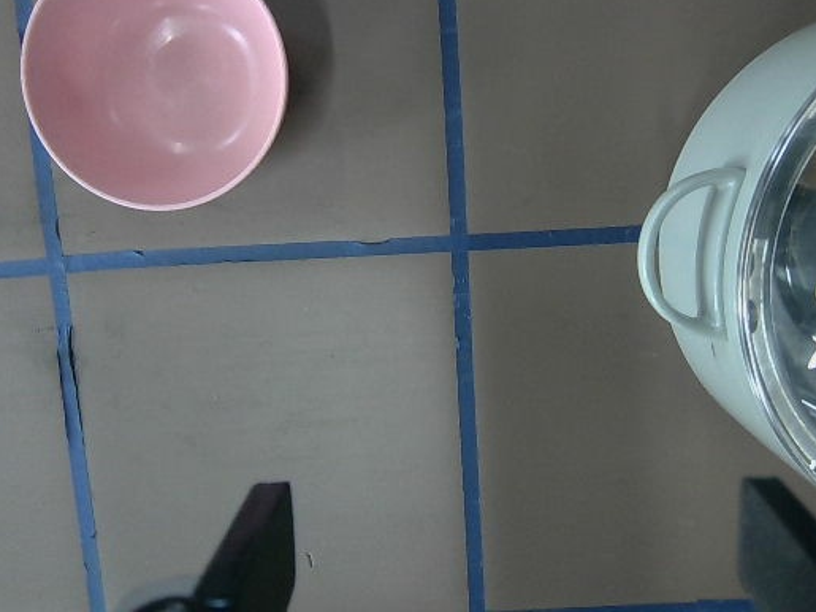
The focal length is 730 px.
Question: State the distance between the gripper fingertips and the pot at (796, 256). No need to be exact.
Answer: 29cm

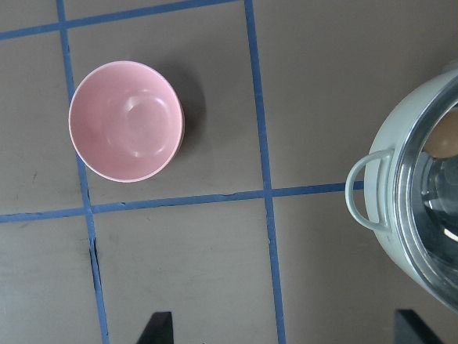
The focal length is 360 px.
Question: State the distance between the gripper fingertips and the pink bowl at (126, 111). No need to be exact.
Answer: 37cm

